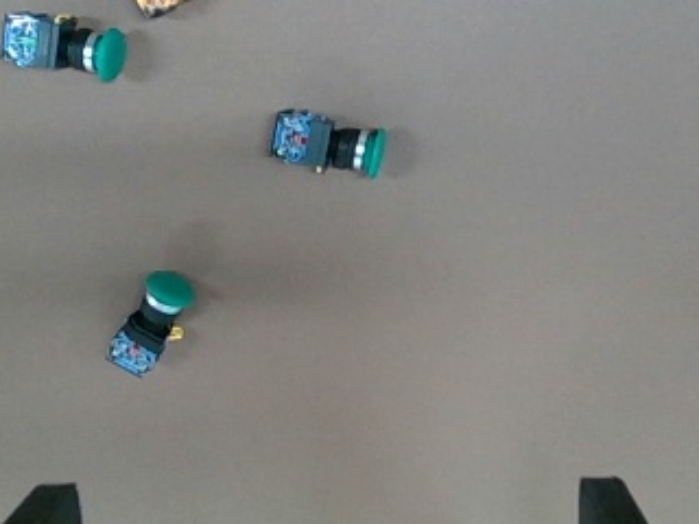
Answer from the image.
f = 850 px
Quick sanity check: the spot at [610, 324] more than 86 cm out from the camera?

no

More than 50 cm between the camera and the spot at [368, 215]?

yes

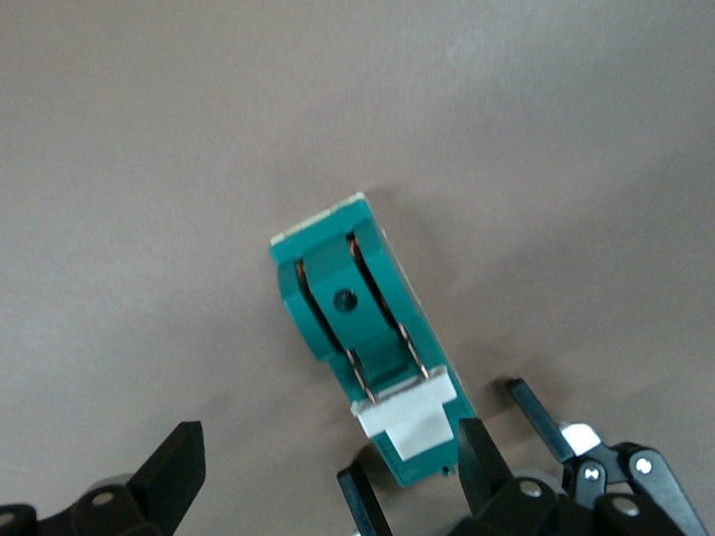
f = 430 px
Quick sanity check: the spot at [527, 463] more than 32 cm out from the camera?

no

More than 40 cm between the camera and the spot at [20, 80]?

no

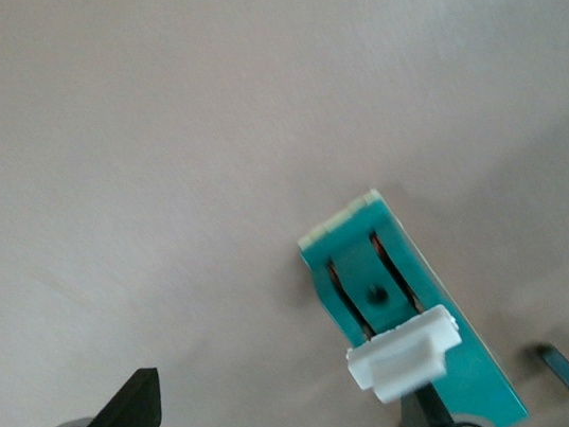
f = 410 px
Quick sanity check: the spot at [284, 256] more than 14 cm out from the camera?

yes

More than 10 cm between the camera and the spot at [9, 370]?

yes

